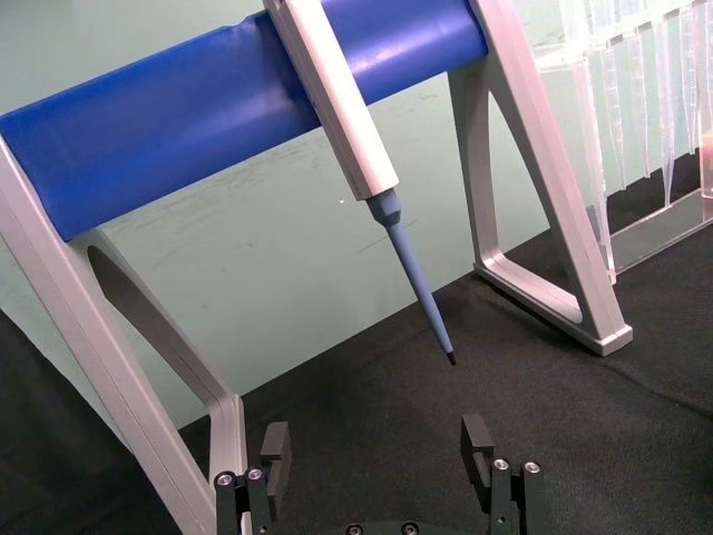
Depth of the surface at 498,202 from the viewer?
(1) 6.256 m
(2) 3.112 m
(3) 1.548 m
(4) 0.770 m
4
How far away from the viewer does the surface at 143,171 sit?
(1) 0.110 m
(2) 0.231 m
2
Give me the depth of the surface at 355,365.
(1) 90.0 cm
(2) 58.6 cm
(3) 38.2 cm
3
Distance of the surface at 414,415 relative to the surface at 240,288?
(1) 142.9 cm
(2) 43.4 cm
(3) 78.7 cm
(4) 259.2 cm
2
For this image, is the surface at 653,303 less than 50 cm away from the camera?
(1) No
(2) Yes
2
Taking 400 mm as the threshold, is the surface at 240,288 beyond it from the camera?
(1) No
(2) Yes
2
